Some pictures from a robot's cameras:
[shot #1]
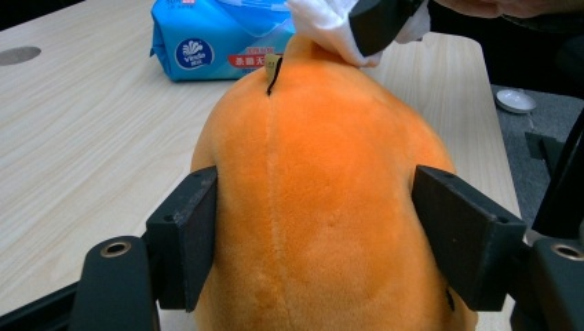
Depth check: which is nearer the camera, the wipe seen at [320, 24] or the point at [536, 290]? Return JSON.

{"result": "point at [536, 290]"}

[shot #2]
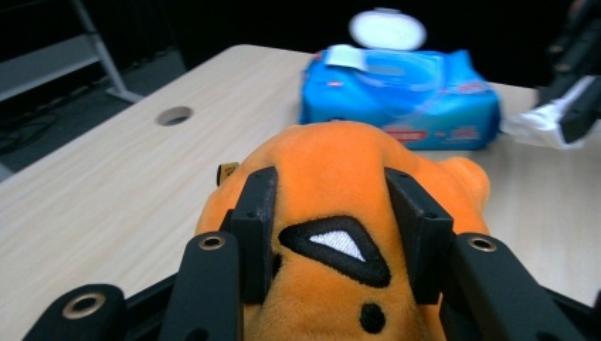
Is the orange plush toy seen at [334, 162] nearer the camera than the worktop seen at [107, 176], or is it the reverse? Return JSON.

{"result": "orange plush toy"}

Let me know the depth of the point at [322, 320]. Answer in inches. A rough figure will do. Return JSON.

{"result_in": 3}

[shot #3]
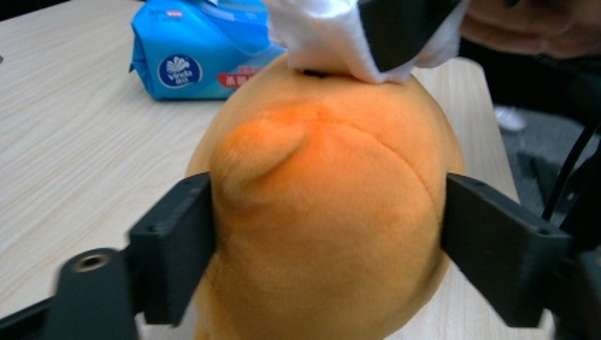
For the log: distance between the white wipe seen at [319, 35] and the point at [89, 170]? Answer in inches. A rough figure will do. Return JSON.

{"result_in": 8}

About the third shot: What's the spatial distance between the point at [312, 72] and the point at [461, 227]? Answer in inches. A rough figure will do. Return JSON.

{"result_in": 2}

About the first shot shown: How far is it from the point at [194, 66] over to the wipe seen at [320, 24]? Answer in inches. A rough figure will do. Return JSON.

{"result_in": 8}

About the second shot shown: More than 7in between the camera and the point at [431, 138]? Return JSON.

{"result": true}

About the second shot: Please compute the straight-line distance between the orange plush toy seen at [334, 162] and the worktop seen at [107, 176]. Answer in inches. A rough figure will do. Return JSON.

{"result_in": 13}

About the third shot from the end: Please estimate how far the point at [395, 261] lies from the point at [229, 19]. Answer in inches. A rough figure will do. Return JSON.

{"result_in": 10}

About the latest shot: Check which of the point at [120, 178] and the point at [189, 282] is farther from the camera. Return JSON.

{"result": "point at [120, 178]"}

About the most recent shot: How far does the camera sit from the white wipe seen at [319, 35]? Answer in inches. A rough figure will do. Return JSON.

{"result_in": 3}

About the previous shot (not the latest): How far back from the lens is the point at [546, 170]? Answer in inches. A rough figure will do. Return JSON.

{"result_in": 12}

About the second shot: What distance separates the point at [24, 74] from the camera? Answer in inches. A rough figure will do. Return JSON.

{"result_in": 62}

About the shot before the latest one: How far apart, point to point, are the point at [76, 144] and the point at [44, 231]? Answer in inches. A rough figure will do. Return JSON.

{"result_in": 6}

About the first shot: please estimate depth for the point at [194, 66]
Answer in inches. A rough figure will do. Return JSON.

{"result_in": 11}

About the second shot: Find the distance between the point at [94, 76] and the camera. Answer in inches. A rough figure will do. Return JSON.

{"result_in": 81}

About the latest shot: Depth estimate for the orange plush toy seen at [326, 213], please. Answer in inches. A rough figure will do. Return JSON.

{"result_in": 3}

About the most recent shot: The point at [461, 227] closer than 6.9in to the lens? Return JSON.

{"result": true}

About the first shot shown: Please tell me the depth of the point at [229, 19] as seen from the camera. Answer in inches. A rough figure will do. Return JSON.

{"result_in": 11}

